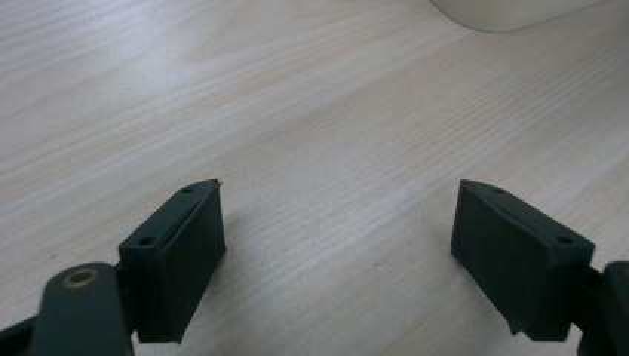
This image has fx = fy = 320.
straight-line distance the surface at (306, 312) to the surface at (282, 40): 11.7cm.
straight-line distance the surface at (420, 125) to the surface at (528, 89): 5.4cm.
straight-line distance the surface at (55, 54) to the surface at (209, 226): 12.8cm.
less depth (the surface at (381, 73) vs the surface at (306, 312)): The surface at (306, 312).
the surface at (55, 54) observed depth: 14.2cm.
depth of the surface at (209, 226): 8.0cm.
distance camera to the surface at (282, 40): 14.9cm.
